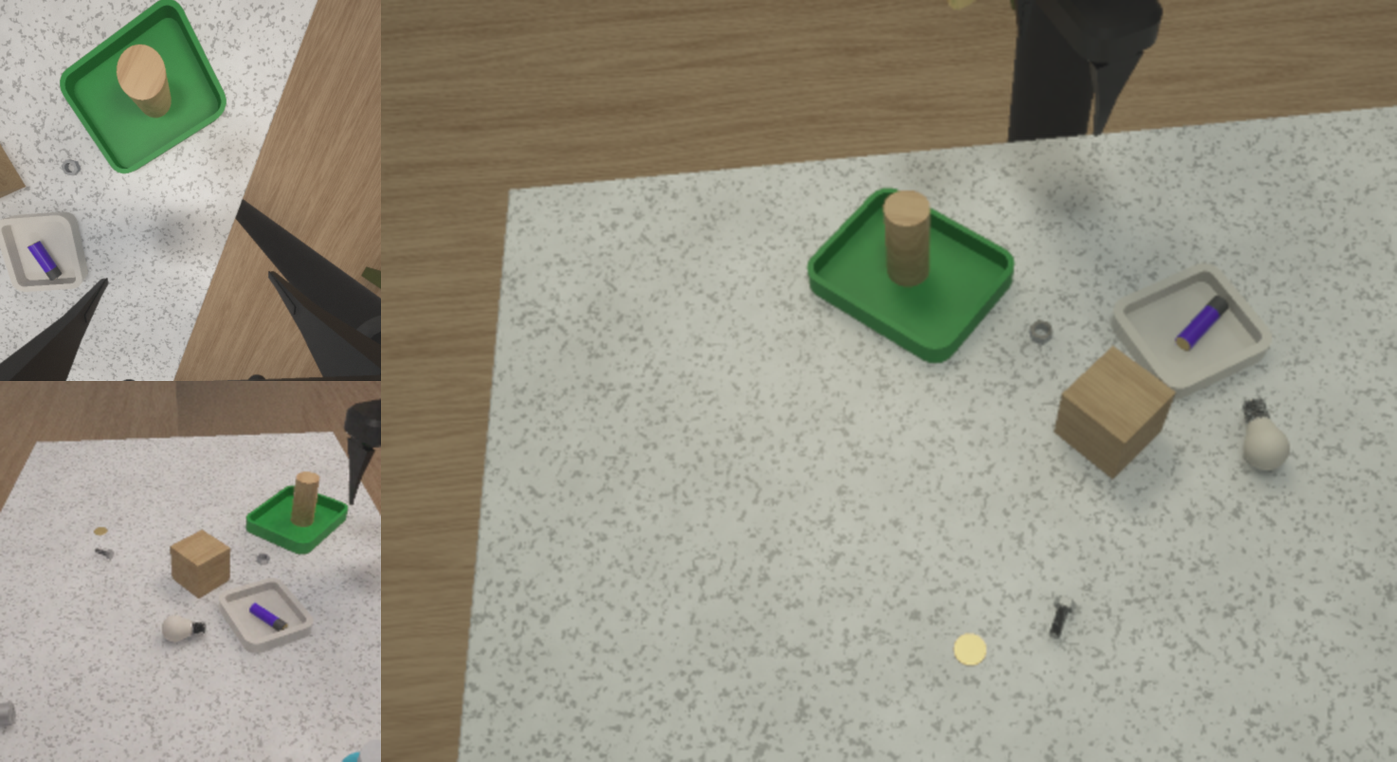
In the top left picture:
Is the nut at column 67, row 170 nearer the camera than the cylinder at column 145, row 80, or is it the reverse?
the cylinder

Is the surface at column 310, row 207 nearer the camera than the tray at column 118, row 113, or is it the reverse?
the tray at column 118, row 113

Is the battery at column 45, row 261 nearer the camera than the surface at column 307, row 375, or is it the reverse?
the battery at column 45, row 261

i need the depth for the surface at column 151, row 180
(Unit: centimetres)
Close to 24.3 cm.

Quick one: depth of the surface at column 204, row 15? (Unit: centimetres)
Close to 22.1 cm.

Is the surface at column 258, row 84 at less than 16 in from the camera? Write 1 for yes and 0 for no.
1

